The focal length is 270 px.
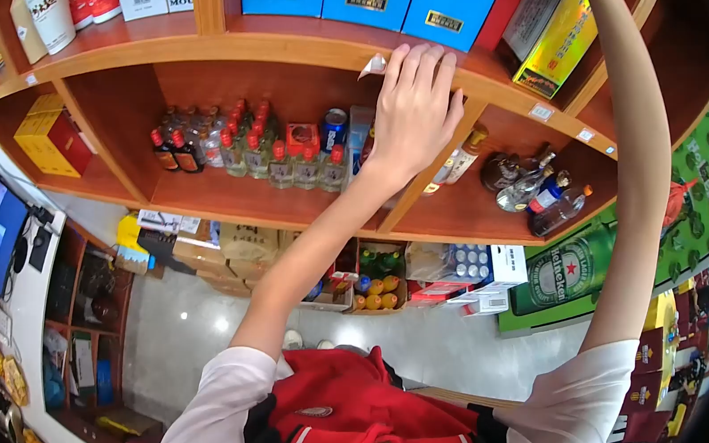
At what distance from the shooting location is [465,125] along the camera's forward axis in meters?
0.342

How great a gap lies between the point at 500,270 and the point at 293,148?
1066 millimetres

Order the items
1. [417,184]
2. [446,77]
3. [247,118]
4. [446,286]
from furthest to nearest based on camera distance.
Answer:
[446,286] > [247,118] > [417,184] > [446,77]

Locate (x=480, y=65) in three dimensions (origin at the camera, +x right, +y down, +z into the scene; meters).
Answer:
(0.167, -0.196, 0.283)

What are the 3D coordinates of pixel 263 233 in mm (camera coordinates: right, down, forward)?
(-314, 43, 906)

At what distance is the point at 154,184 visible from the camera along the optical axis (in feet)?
1.992

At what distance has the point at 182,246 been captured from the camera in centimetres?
85.8

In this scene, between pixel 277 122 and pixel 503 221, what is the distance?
76.7 cm

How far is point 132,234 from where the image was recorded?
3.792 ft

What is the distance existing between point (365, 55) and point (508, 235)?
78.4cm

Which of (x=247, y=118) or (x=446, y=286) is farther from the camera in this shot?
(x=446, y=286)

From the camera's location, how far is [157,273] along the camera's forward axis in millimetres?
1363

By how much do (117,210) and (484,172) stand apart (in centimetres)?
279.8

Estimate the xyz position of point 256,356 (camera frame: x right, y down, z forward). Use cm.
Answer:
(-10.7, 15.5, 26.7)

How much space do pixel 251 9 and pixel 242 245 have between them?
0.736 m

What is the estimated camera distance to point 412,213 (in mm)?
797

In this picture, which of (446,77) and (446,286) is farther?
(446,286)

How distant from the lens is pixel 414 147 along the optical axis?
0.289m

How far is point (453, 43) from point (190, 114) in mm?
649

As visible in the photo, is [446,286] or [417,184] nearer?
[417,184]

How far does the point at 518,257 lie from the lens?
120.0cm

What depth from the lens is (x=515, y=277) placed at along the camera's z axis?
1.159m

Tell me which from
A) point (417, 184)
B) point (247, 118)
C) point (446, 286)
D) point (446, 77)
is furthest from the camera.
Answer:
point (446, 286)
